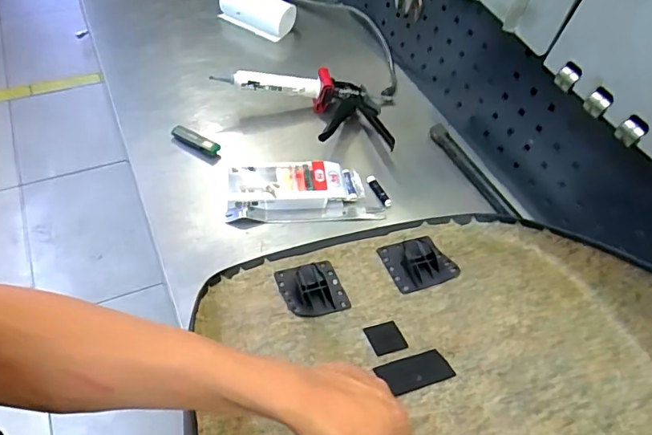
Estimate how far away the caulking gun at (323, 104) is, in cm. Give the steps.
Opposite edges: (234, 72), (394, 148)
Real span ≈ 29.3 cm
Apparent span = √((394 − 234)² + (148 − 72)²) = 177 px
Focal length ≈ 480 px
Distance from the camera = focal length × real span / apparent span = 480 × 29.3 / 177 = 79.5 cm
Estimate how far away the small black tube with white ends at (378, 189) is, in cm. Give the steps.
Opposite edges: (368, 176), (389, 207)
Real span ≈ 5.7 cm
Apparent span = √((389 − 368)² + (207 − 176)²) = 37 px
Distance from the camera = focal length × real span / apparent span = 480 × 5.7 / 37 = 73.9 cm
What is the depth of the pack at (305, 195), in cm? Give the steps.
Opposite edges: (225, 213), (385, 208)
Real span ≈ 23.9 cm
Apparent span = √((385 − 225)² + (213 − 208)²) = 160 px
Distance from the camera = focal length × real span / apparent span = 480 × 23.9 / 160 = 71.7 cm
